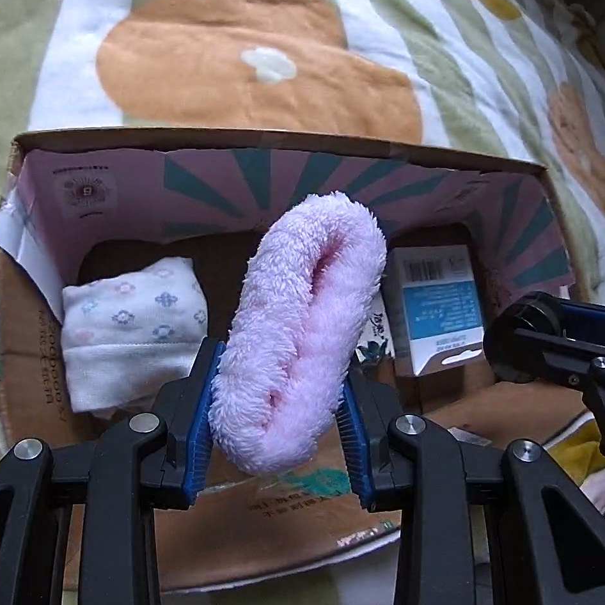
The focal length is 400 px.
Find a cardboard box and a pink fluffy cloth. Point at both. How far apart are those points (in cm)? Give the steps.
Cardboard box: at (94, 201), depth ~ 18.9 cm
Pink fluffy cloth: at (314, 271), depth ~ 10.6 cm
Difference in the image plane ~ 11.3 cm
Depth difference = 18.9 - 10.6 = 8.3 cm
Straight-line distance = sqrt(difference in the image plane**2 + depth difference**2) = sqrt(11.3**2 + 8.3**2) = 14.0 cm
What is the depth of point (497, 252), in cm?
29.4
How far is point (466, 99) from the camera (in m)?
0.385
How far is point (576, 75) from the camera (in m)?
0.543
